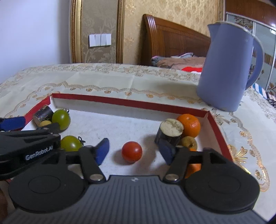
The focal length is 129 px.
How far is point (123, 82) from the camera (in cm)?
37.8
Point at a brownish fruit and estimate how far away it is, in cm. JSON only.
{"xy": [188, 142], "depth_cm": 15.7}
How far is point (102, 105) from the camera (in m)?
0.23
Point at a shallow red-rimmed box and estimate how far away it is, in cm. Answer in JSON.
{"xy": [131, 103], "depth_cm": 22.2}
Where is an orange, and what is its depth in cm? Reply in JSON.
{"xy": [189, 125], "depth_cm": 17.6}
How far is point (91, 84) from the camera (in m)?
0.36
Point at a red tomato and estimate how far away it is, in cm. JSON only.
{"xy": [132, 151], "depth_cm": 14.9}
